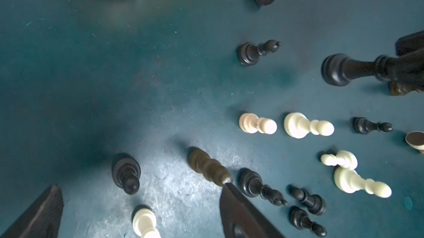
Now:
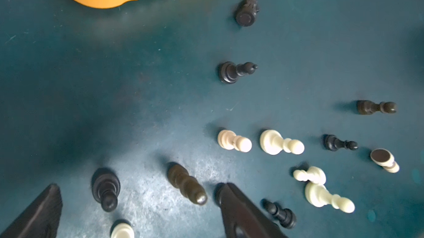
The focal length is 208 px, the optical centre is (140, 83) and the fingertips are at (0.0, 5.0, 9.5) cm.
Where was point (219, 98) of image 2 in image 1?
[240, 80]
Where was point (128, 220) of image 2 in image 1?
[149, 205]
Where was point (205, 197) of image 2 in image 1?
[230, 179]
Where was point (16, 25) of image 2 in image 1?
[31, 11]
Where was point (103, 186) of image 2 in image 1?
[123, 170]
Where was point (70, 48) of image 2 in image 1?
[85, 33]
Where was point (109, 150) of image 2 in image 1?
[127, 135]
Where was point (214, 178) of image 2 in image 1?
[236, 163]
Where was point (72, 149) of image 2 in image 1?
[90, 135]
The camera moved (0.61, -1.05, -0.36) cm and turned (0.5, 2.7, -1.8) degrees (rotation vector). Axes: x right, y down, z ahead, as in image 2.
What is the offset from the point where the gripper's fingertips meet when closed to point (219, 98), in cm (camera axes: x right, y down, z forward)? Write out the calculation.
Match in image 1: (240, 80)
Lens distortion: small, but non-square pixels can throw off triangulation
Depth ≈ 18.9 cm
Right of the camera = (x - centre x) · depth / focal length = (219 - 140) · 18.9 / 208 = 7.2 cm
Down from the camera = (y - centre y) · depth / focal length = (98 - 83) · 18.9 / 208 = 1.4 cm
Offset = (right, down, depth) - fingertips = (7.2, 1.4, 18.9) - (0.0, 5.0, 9.5) = (7.2, -3.6, 9.4) cm
Between the fingers? no
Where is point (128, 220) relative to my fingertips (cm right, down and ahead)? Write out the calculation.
Match in image 1: (149, 205)
Lens distortion: small, but non-square pixels can throw off triangulation
Depth ≈ 15.9 cm
Right of the camera ≈ -0.9 cm
Down from the camera ≈ 9.9 cm
Offset = (right, down, depth) - fingertips = (-0.9, 9.9, 15.9) - (0.0, 5.0, 9.5) = (-0.9, 4.9, 6.4) cm
Between the fingers? no
